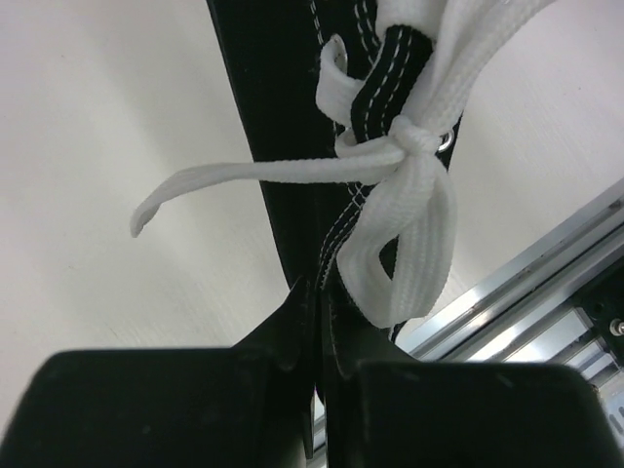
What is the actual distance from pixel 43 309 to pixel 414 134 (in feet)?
0.972

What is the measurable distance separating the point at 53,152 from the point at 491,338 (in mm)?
351

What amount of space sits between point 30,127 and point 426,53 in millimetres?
300

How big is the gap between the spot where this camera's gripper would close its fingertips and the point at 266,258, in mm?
134

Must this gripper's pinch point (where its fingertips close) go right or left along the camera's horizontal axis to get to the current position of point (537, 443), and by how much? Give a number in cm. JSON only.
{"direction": "right", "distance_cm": 1.6}

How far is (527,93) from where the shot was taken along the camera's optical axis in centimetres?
29.5

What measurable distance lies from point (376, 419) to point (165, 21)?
12.61 inches

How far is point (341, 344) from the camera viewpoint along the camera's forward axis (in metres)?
0.079

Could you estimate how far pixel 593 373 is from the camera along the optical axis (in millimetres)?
292

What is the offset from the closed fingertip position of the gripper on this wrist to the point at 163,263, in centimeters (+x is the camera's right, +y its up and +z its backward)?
(-11.2, -0.2, -12.4)

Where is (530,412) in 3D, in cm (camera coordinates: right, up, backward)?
(1.7, -1.4, -3.0)

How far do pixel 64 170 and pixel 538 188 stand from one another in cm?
35.4

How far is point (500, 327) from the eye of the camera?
291 mm

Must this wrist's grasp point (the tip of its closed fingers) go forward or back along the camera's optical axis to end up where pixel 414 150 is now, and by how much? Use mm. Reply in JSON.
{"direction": "back", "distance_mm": 74}

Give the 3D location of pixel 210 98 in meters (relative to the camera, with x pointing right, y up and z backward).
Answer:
(-0.078, 0.099, -0.277)

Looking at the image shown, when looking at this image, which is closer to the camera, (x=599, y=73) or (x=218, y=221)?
(x=218, y=221)

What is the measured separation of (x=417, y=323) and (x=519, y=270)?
9.0 cm

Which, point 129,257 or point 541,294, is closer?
point 129,257

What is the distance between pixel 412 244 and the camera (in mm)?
87

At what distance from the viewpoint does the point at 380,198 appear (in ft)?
0.268

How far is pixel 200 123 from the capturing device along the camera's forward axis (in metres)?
0.277

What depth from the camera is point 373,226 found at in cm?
8.5

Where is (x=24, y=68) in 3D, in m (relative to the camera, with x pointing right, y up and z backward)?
(-0.208, 0.118, -0.268)

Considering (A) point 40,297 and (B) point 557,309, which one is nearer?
(A) point 40,297

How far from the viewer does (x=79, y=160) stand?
27.0cm
